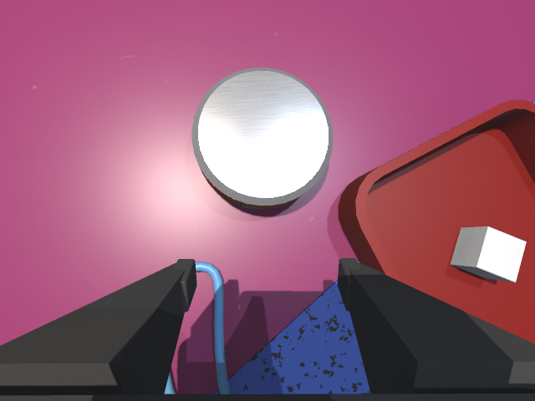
The arm's lateral step to align the jaws with the block is 13.5 centimetres right.
From the fingertips, the distance to the tray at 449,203 comes to 17.3 centimetres.
The point at 366,11 lies to the gripper's right.
The distance separating the can from the fingertips is 9.9 centimetres.
Horizontally, the point at 53,230 is offset from the gripper to the left.
For the fingertips to be even with the point at 232,33, the arm must advance 16.0 centimetres.
Horizontally, the point at 232,33 is offset from the gripper to the left.
